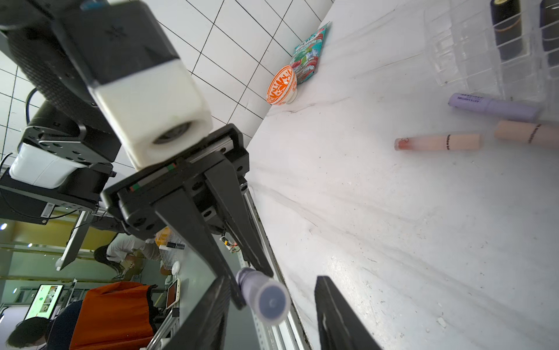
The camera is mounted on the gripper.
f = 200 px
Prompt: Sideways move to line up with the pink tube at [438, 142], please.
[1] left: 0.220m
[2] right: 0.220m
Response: [2]

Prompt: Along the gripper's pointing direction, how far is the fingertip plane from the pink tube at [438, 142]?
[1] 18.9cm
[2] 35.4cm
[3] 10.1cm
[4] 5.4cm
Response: [1]

